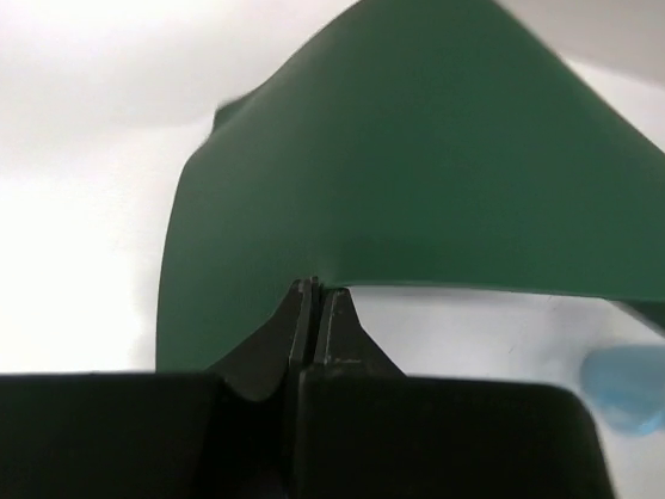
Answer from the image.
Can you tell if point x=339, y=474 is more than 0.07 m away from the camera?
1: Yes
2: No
2
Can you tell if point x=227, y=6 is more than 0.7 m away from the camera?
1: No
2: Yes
1
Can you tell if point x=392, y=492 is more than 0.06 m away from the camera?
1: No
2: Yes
1
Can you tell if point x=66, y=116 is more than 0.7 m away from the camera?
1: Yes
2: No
2
